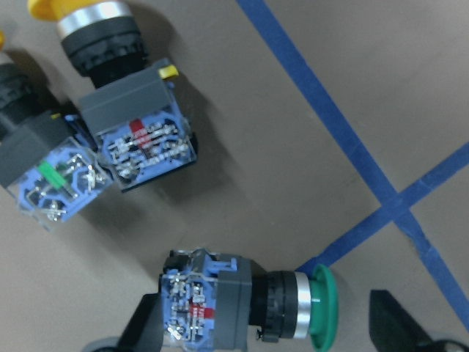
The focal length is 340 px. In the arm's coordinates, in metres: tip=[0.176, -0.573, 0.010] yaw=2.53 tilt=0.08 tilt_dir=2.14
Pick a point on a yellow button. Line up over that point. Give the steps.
Yellow button: at (39, 11)
Going straight down, the gripper lands at: (262, 299)
Offset right in the image ≈ -0.082 m
Offset up in the image ≈ 0.123 m
Image right, in the arm's axes = (cos(yaw), sin(yaw)) = (cos(2.53), sin(2.53)) = (-0.819, 0.574)
Image up, in the arm's axes = (-sin(yaw), cos(yaw)) = (-0.574, -0.819)
Move = offset right × image right + offset up × image up = -0.082 × (-0.819, 0.574) + 0.123 × (-0.574, -0.819) = (-0.003, -0.148) m
Target = tip + move = (0.176, -0.573) + (-0.003, -0.148) = (0.173, -0.721) m
Length of the move = √((-0.003)² + (-0.148)²) = 0.148 m
Lined up already (within 0.02 m)? 0.148 ≥ 0.02, so no
